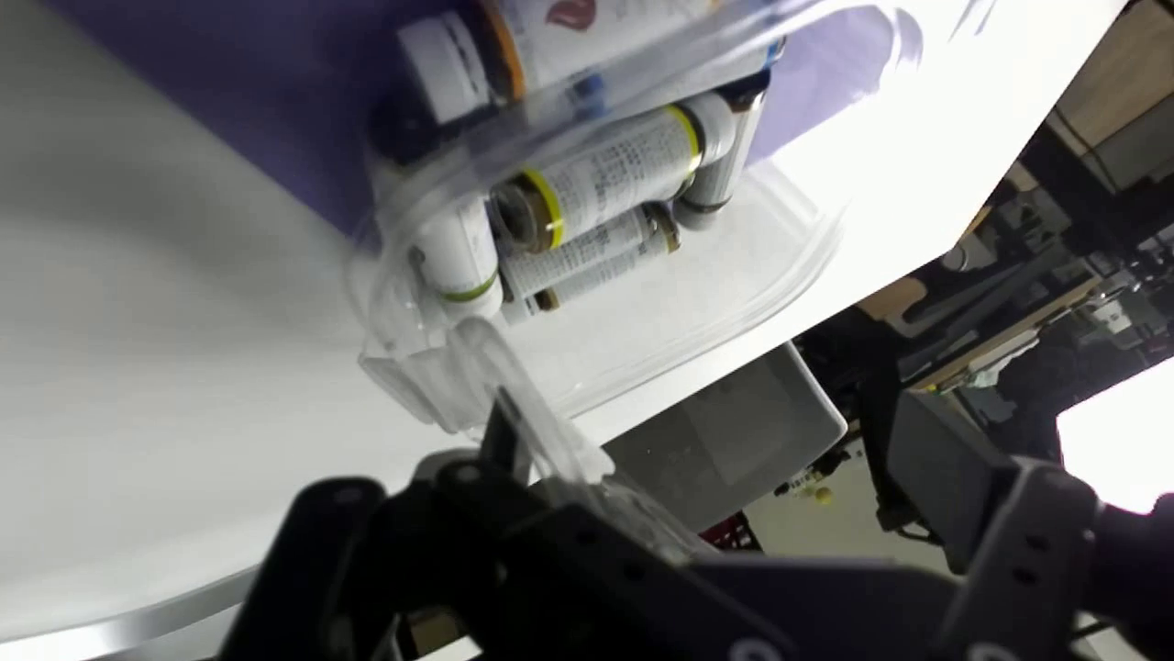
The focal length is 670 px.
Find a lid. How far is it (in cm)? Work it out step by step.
Position in the image: (707, 104)
Opposite edges: (702, 95), (721, 155)
Size in pixels = √((721 − 702)² + (155 − 95)²) = 63 px
Physical size ≈ 1.9 cm
Depth = focal length × physical size ÷ size in pixels = 670 × 1.9 ÷ 63 = 20.2 cm
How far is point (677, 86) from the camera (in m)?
0.185
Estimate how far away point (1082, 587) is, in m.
0.085
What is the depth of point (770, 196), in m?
0.330
